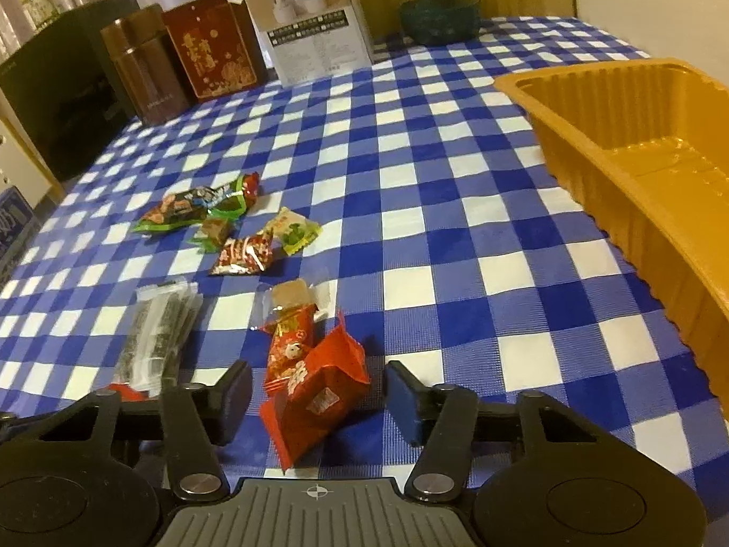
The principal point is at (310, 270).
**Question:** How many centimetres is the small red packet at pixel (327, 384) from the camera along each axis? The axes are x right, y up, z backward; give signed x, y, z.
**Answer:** [0.5, -4.3, -15.2]

